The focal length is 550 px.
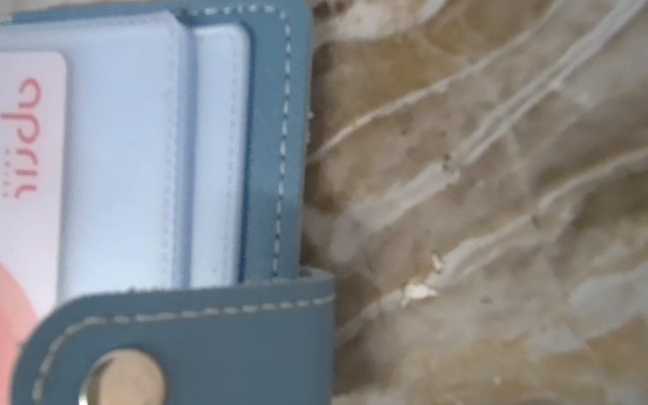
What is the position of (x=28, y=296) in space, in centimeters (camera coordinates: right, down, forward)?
(-5.3, 1.6, 9.3)

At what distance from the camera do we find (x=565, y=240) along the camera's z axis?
0.087 m

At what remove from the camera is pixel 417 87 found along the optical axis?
93 mm

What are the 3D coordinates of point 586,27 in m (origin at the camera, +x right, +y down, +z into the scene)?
(0.037, -0.023, 0.089)

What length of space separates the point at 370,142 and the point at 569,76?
0.097ft

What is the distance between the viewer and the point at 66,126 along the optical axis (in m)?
0.093

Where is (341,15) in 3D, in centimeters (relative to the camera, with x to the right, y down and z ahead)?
(0.2, -2.8, 9.7)

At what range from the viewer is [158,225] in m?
0.089

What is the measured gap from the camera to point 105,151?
3.60 inches

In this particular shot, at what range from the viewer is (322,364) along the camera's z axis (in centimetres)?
7.9

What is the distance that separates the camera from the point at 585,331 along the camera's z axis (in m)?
0.085

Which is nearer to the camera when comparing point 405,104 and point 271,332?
point 271,332

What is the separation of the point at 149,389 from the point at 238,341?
0.043 feet

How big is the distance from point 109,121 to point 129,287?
1.03 inches

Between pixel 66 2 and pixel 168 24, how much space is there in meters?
0.032

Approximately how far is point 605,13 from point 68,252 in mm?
91

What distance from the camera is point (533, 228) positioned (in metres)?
0.088

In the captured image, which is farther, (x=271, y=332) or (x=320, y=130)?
(x=320, y=130)

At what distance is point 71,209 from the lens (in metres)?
0.092

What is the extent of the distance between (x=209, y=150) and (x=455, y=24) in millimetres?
43
